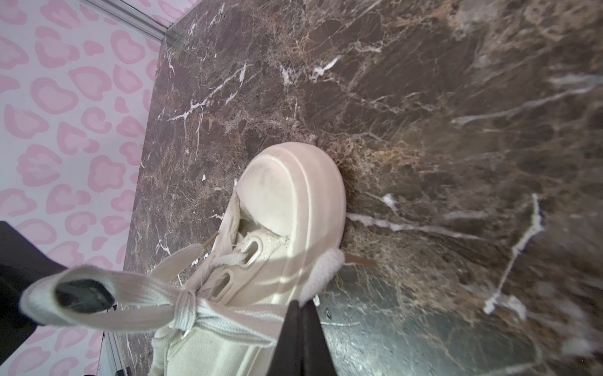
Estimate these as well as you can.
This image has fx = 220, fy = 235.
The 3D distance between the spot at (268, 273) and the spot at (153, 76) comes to 28.0 inches.
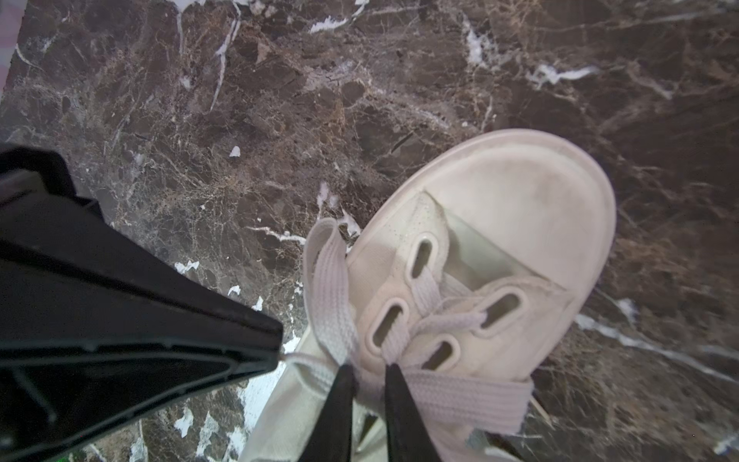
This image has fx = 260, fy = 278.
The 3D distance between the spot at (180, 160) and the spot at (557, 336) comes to 11.2 inches.
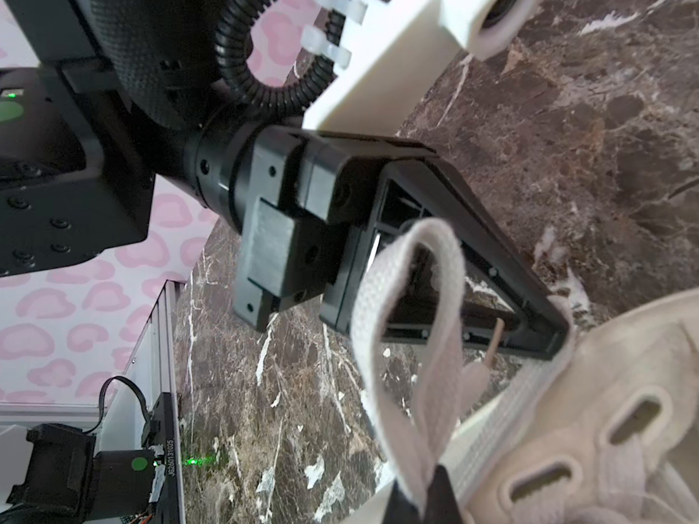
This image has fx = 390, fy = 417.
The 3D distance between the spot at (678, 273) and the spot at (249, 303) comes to 6.3 inches.
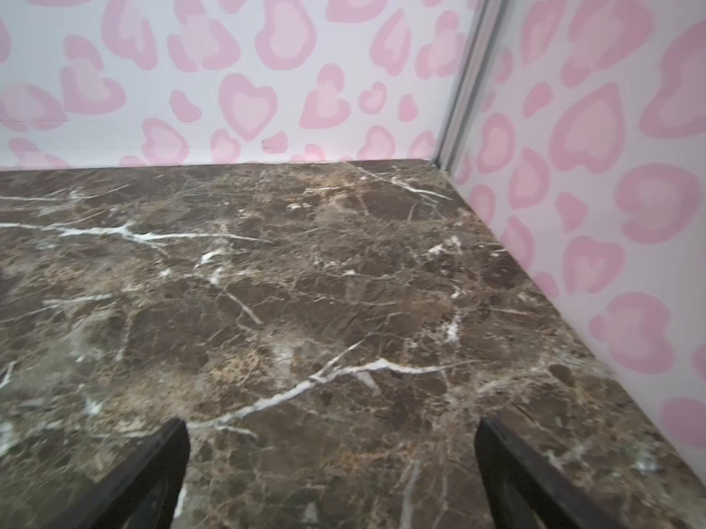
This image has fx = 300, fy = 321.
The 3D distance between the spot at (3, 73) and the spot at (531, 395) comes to 22.9 inches.
